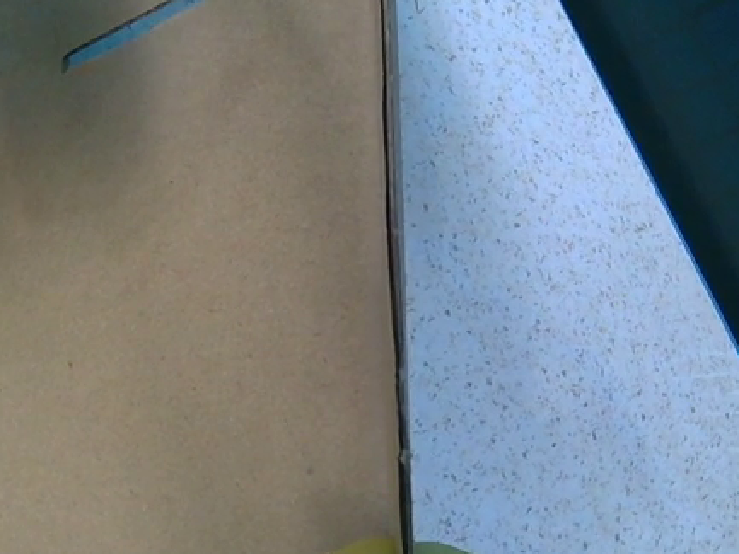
From the point at [360, 254] to the upright cardboard wall at [157, 338] it is 6.0cm.
Between the point at [468, 411] and the upright cardboard wall at [157, 338], the one that lies farther from the camera is the point at [468, 411].
In the depth comparison of the point at [162, 363] and the point at [360, 254], the closer one is the point at [360, 254].
The estimated distance from the point at [673, 476] to the point at [162, 363] is 34.6cm.
From the camera's viewpoint, the closer of the point at [570, 530] and the point at [198, 380] is the point at [198, 380].
The point at [198, 380] and the point at [726, 500] are 39.8cm apart.
Taking depth into account, the point at [468, 411] and the point at [570, 530] are 9.1cm apart.
The camera is separated from the point at [673, 476] by 39.1cm.
